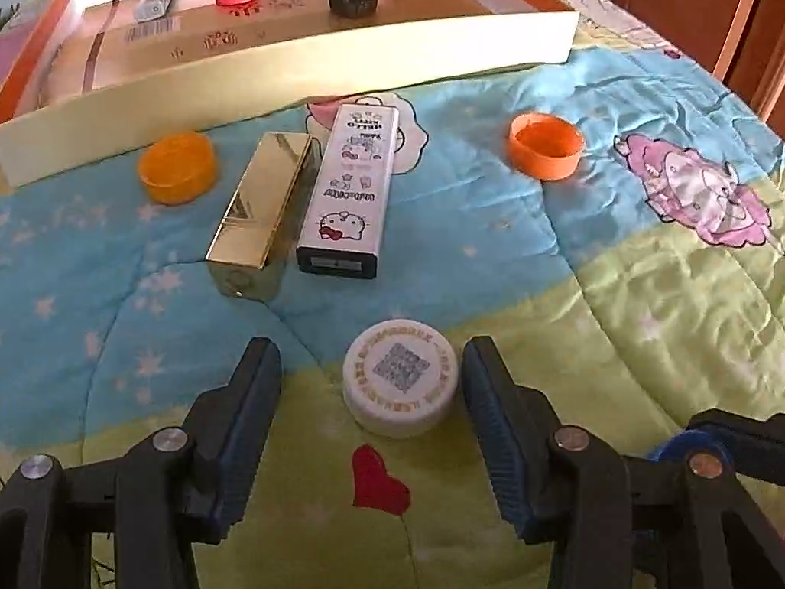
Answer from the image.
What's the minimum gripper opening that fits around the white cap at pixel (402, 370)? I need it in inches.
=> Looks like 1.1 in.
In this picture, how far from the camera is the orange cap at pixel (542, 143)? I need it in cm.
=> Somewhere near 18.0 cm.
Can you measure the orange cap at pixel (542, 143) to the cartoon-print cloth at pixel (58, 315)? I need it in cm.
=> They're about 19.1 cm apart.
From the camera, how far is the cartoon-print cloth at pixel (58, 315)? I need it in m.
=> Around 0.128 m.
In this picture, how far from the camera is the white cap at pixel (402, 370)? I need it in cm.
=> It's 11.2 cm away.
